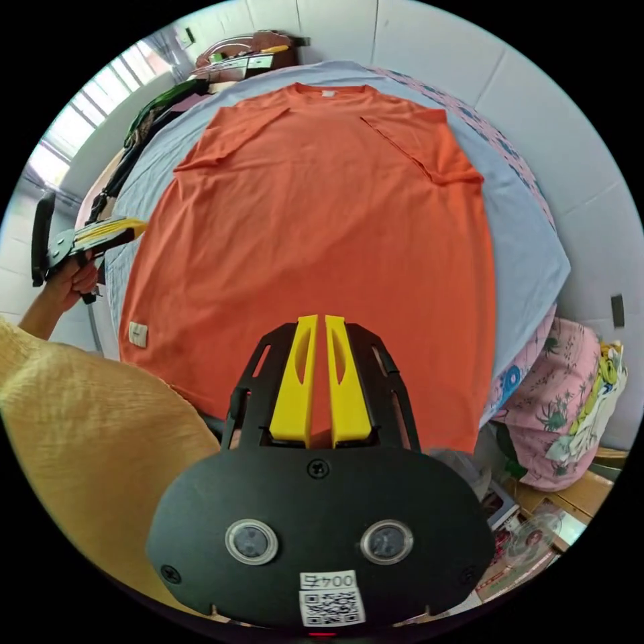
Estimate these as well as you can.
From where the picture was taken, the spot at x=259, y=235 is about twenty centimetres away.
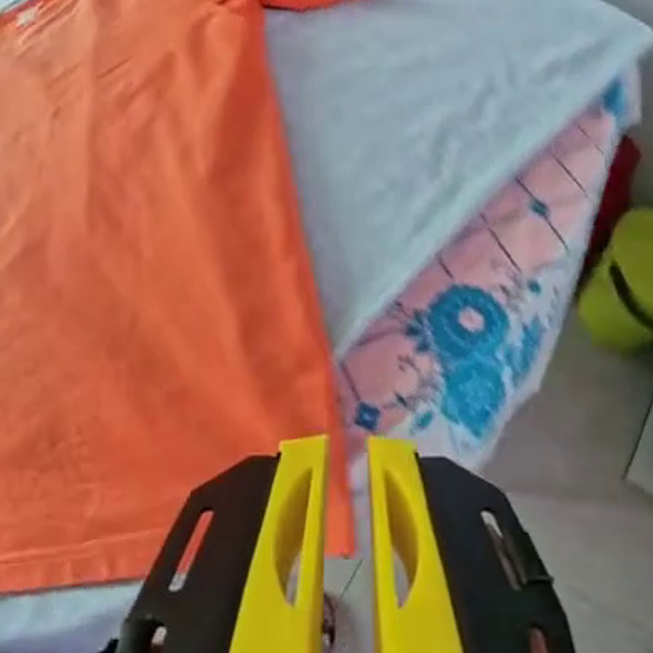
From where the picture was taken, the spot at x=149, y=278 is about twenty-six centimetres away.
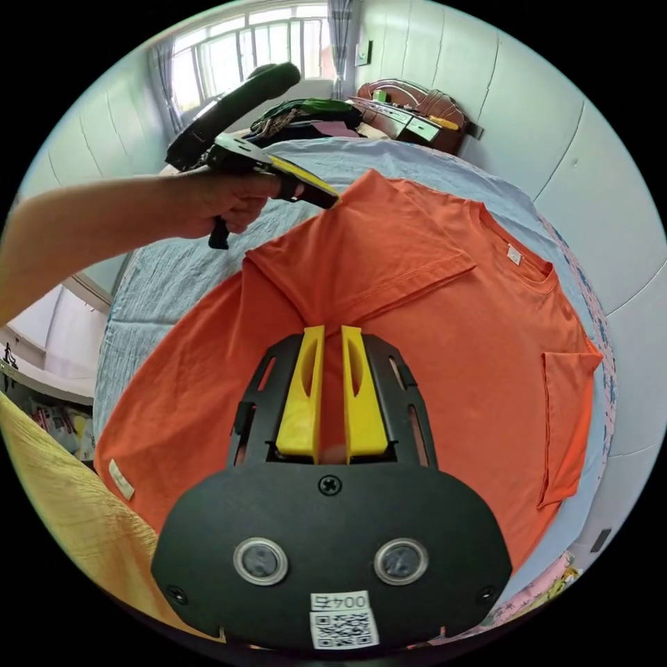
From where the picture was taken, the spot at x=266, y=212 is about twenty-two centimetres away.
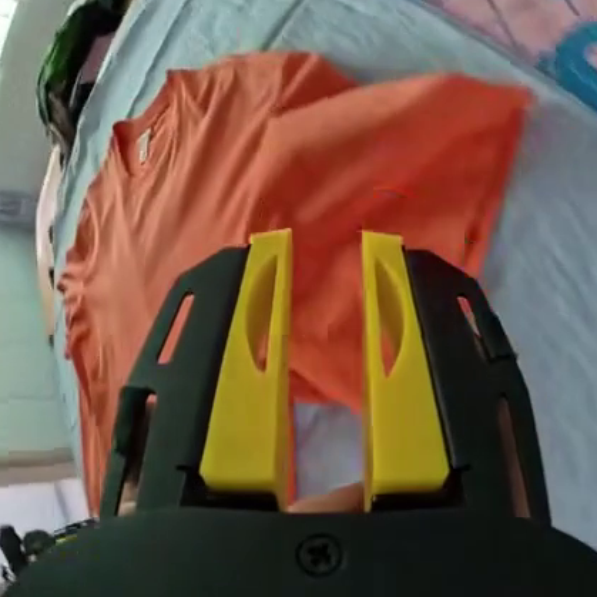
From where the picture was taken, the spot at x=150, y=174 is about forty-three centimetres away.
